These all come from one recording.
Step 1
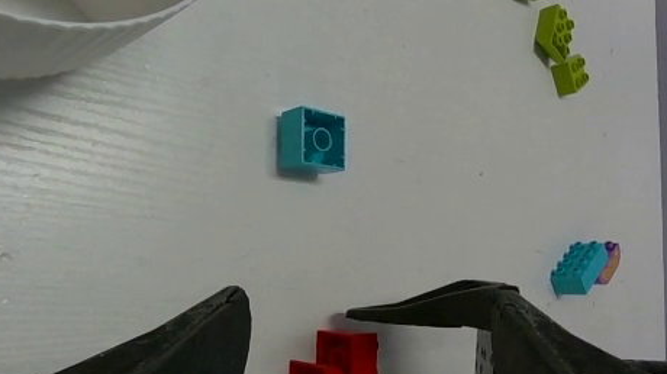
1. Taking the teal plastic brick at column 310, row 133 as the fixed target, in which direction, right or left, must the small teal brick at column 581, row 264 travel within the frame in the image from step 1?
left
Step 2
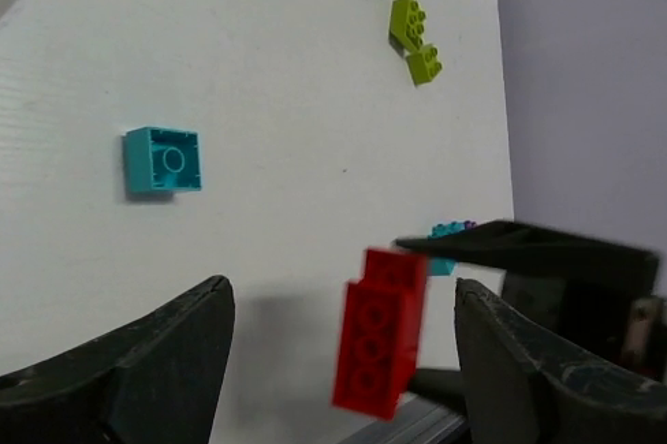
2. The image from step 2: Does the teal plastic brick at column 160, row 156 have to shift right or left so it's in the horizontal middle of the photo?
right
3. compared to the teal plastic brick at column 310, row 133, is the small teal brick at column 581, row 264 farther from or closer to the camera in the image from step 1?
farther
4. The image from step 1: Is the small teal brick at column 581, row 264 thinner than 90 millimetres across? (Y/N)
Y
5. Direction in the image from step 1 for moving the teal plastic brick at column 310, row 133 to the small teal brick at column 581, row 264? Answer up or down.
down
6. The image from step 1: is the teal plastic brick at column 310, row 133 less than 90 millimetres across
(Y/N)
Y
